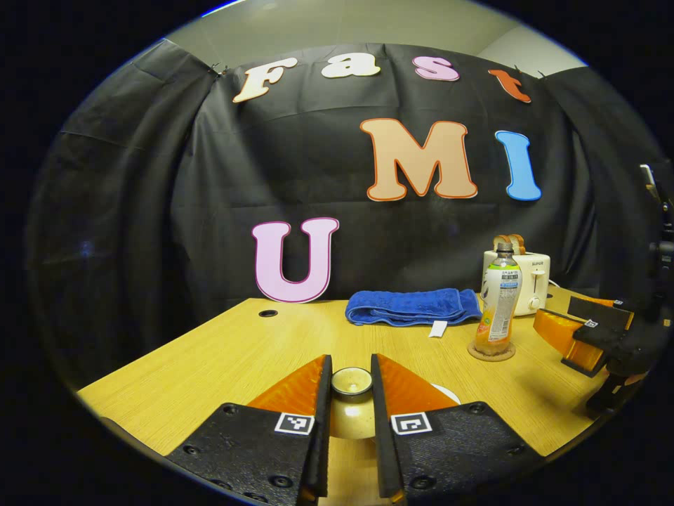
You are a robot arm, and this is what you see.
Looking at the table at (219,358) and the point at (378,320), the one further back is the point at (378,320).
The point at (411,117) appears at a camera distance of 0.595 metres.
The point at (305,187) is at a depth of 0.723 metres.
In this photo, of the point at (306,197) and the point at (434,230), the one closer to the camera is the point at (434,230).
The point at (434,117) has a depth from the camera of 0.576 metres.
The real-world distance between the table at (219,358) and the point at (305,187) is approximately 0.621 metres.
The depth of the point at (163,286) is 0.599 metres.
